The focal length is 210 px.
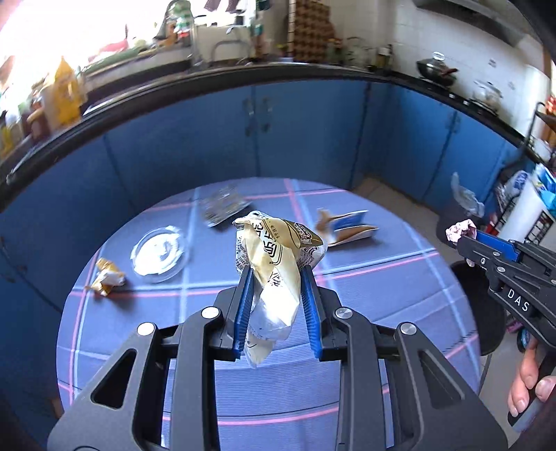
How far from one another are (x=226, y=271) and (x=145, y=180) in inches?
12.21

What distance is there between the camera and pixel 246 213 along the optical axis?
321 millimetres

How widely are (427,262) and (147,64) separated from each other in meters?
1.081

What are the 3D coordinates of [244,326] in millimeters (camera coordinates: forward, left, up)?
(78, 13, -41)

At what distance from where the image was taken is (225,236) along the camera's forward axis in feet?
0.948

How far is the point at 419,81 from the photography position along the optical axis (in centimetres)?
102.6

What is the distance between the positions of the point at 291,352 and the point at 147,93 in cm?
47.9

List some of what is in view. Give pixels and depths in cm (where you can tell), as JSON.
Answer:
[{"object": "small gold wrapper", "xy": [105, 277], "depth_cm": 18.8}, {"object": "yellow wrapper", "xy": [274, 263], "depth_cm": 9.9}, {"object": "clear lid", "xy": [160, 250]}, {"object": "tabletop", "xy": [399, 277], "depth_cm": 23.9}]

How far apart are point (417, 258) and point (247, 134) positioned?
494mm

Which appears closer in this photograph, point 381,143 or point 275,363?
point 275,363

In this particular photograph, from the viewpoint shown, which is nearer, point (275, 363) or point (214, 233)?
point (275, 363)

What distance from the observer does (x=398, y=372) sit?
52mm

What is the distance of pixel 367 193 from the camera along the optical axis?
136.8 centimetres

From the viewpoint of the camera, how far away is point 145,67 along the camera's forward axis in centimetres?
57.8

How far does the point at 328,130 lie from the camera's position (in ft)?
2.652

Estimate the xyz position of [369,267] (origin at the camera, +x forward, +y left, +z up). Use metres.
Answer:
(0.252, -0.118, -0.057)

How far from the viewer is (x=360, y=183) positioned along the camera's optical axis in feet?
4.673

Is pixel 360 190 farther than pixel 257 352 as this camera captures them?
Yes
